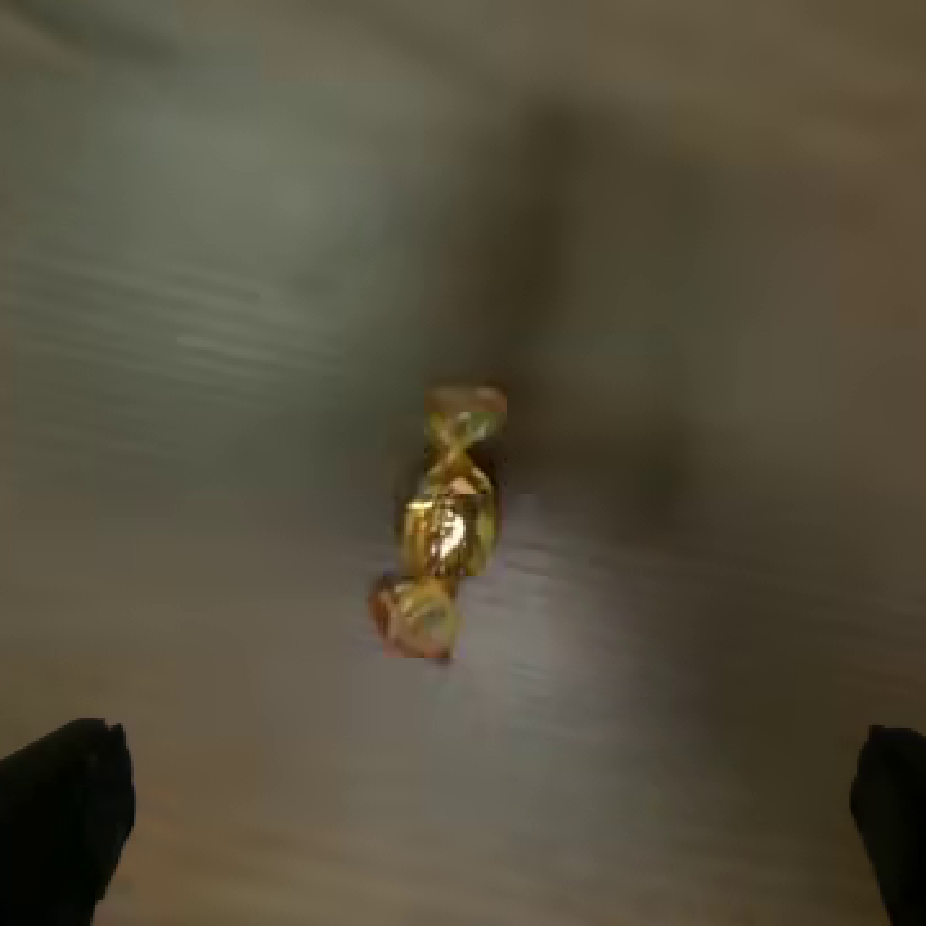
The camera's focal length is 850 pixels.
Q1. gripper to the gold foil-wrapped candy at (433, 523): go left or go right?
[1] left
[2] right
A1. 1

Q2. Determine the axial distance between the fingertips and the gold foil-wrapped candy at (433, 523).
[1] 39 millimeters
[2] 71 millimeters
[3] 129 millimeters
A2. 2

